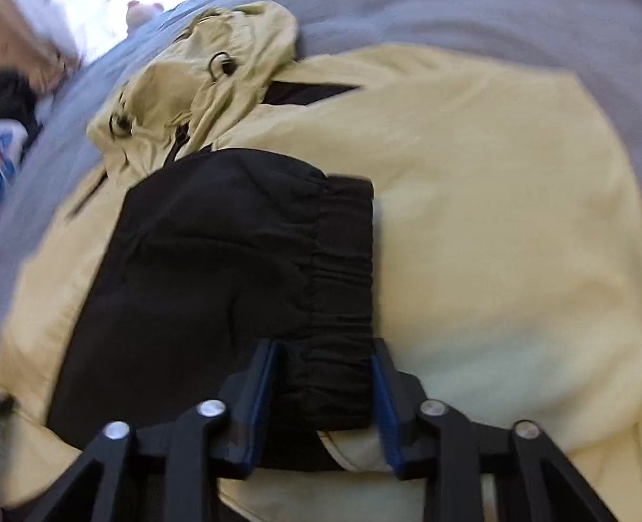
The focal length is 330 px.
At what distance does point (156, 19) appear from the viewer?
709mm

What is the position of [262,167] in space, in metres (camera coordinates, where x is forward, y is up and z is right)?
(0.166, 0.050, -0.032)

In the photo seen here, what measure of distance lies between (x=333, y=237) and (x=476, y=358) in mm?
77

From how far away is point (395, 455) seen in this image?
0.220ft

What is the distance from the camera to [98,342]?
0.491 feet

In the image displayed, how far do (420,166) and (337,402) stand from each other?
11.9 centimetres

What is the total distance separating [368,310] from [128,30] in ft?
4.53

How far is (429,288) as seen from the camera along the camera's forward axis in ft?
0.41

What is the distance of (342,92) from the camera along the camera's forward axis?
0.657ft

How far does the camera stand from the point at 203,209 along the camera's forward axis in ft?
0.52

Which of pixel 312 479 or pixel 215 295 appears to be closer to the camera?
pixel 312 479

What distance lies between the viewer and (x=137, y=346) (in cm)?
14.0

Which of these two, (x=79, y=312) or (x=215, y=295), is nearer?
(x=215, y=295)

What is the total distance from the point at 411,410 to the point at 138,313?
0.14 metres

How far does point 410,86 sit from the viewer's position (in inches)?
7.07

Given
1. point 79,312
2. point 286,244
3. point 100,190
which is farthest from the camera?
point 100,190

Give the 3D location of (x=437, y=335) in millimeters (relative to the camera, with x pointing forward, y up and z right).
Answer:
(115, -29, 44)

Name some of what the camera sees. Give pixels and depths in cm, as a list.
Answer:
- jacket [505, 217]: 12.5 cm
- elastic cuff [336, 279]: 12.9 cm
